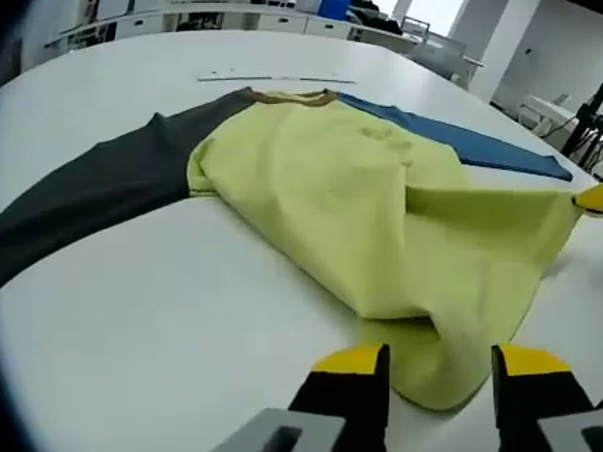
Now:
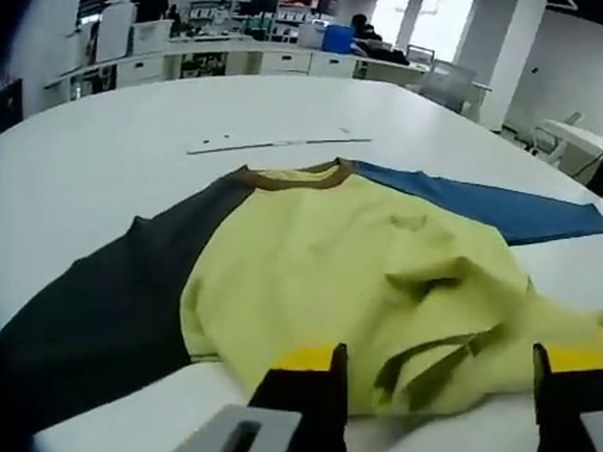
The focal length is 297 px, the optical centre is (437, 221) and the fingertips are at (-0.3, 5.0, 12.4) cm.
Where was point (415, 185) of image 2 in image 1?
[387, 114]
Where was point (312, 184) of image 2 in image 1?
[302, 102]
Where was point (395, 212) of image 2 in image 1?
[366, 126]
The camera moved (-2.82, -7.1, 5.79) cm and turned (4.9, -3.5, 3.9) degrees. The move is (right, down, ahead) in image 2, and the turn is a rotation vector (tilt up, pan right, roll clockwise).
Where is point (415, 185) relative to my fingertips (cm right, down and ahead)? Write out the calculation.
Same point in image 1: (387, 114)
Lens distortion: too large to triangulate
Estimated depth ≈ 36.1 cm
Right of the camera = (x - centre x) · depth / focal length = (415 - 437) · 36.1 / 297 = -2.7 cm
Down from the camera = (y - centre y) · depth / focal length = (185 - 221) · 36.1 / 297 = -4.4 cm
From the fingertips = (right, down, depth) - fingertips = (-2.7, -4.4, 36.1) - (-0.3, 5.0, 12.4) = (-2.4, -9.4, 23.7) cm
If I closed now, would that point be between the fingertips? no
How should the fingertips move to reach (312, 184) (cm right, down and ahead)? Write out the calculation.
Same point in image 1: (302, 102)
Lens distortion: too large to triangulate
Estimated depth ≈ 29.1 cm
Right of the camera ≈ -13.1 cm
Down from the camera ≈ -3.9 cm
From the fingertips = (right, down, depth) - fingertips = (-13.1, -3.9, 29.1) - (-0.3, 5.0, 12.4) = (-12.8, -8.9, 16.7) cm
If I closed now, would that point be between the fingertips? no
